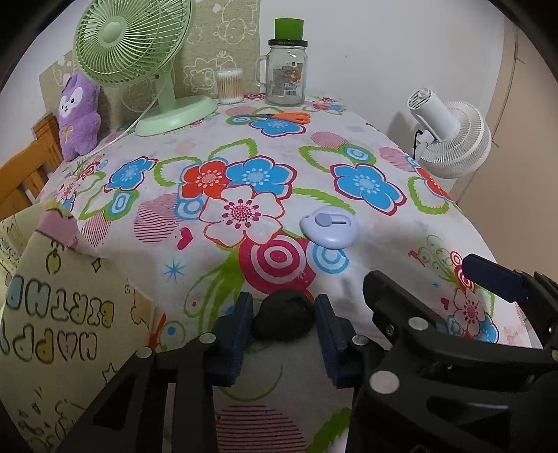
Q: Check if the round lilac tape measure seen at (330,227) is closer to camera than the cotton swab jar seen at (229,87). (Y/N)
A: Y
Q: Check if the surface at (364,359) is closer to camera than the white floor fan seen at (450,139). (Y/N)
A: Y
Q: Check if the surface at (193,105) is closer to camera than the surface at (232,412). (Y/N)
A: N
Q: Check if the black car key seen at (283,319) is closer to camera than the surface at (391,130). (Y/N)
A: Y
